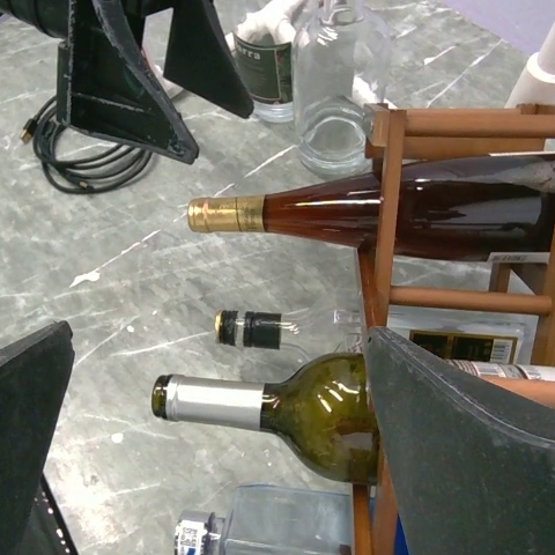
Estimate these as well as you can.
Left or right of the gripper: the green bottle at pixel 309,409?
right
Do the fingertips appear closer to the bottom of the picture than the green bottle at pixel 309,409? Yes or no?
No.
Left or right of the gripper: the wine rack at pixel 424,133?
right
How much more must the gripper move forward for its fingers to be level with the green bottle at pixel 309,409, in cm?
Still 4.3 cm.
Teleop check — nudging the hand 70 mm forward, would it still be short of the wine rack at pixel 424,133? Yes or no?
yes
